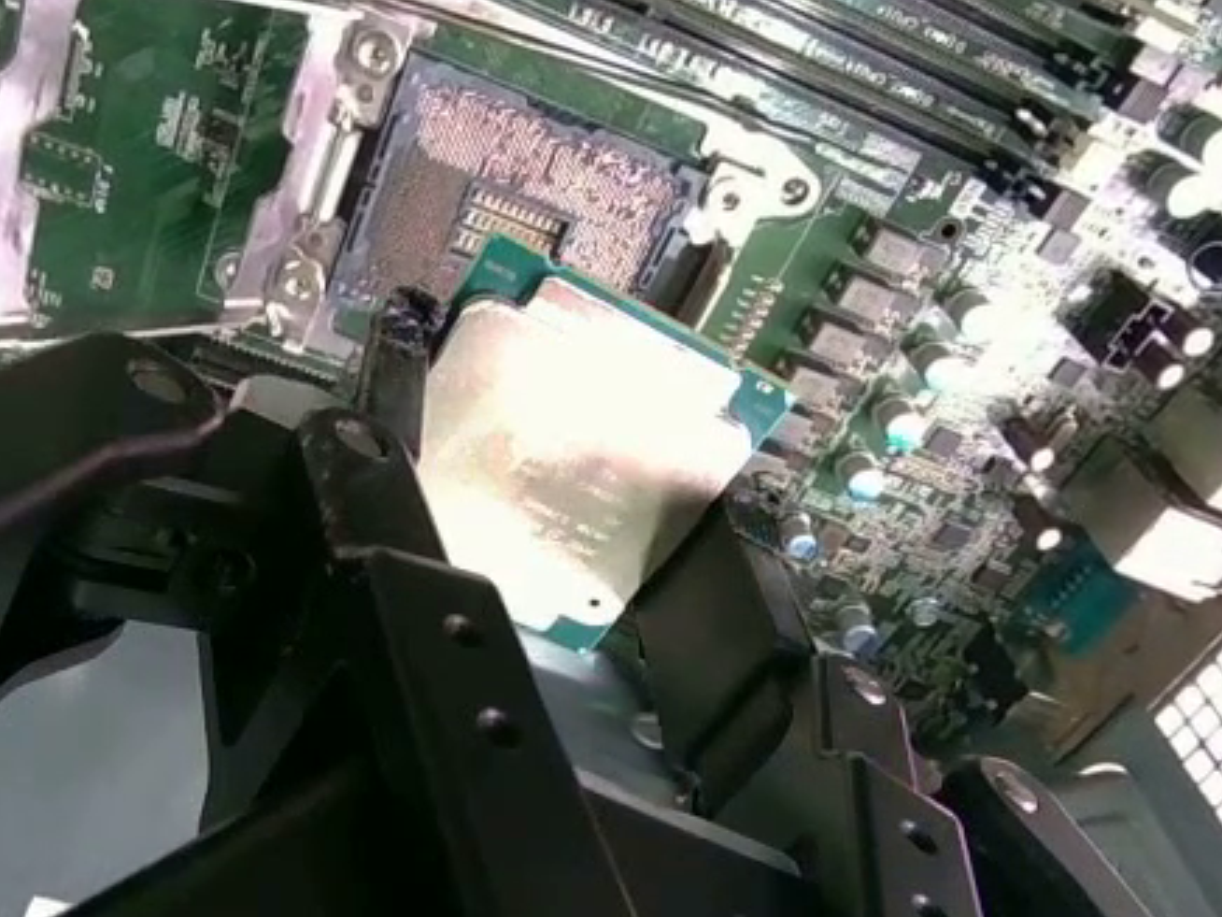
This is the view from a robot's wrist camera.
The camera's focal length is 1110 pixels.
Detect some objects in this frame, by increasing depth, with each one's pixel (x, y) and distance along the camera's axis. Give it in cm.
1. silver cylindrical capacitor: [971, 312], 22.0 cm
2. silver cylindrical capacitor: [1156, 360], 22.1 cm
3. silver cylindrical capacitor: [940, 365], 22.4 cm
4. silver cylindrical capacitor: [903, 430], 23.1 cm
5. silver cylindrical capacitor: [1027, 444], 23.3 cm
6. silver cylindrical capacitor: [861, 472], 23.7 cm
7. silver cylindrical capacitor: [1038, 525], 24.4 cm
8. silver cylindrical capacitor: [797, 537], 24.8 cm
9. silver cylindrical capacitor: [853, 623], 26.5 cm

